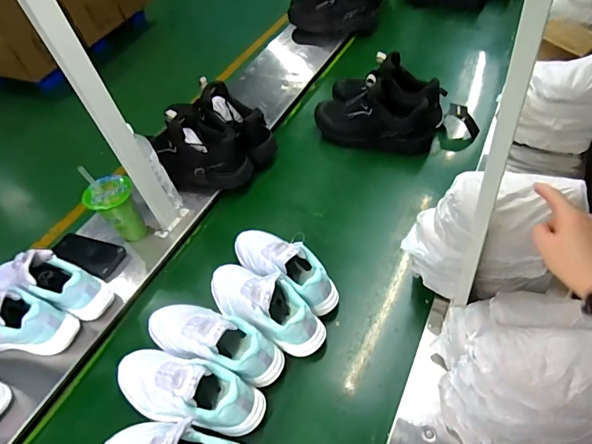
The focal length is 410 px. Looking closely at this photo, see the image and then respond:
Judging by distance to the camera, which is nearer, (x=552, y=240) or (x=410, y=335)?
(x=552, y=240)

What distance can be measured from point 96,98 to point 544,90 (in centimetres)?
88.6

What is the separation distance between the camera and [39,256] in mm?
819

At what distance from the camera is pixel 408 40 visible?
134.6 cm

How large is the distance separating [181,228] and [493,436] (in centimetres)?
74.9

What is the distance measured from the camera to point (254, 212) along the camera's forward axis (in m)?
0.99

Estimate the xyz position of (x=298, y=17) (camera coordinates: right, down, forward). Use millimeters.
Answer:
(15, -696, 1433)

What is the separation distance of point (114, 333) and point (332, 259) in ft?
1.49

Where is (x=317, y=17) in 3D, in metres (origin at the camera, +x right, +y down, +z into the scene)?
(0.080, -0.686, 1.404)

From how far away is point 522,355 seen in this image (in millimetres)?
483

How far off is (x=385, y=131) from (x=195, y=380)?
0.70 metres

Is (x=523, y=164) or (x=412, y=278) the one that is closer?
(x=412, y=278)

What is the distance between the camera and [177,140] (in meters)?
0.99

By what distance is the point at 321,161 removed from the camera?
103.7 centimetres

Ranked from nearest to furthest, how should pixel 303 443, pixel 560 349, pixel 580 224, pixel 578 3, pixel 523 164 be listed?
pixel 580 224 < pixel 560 349 < pixel 303 443 < pixel 523 164 < pixel 578 3

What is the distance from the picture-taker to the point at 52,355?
0.82 m

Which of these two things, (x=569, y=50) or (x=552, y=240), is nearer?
(x=552, y=240)

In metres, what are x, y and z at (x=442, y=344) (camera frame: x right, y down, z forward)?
(0.245, 0.205, 0.660)

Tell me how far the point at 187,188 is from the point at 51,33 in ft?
1.40

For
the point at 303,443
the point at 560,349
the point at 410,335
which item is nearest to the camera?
the point at 560,349

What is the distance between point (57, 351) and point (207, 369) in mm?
319

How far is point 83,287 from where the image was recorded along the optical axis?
815 millimetres

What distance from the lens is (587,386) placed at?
441mm
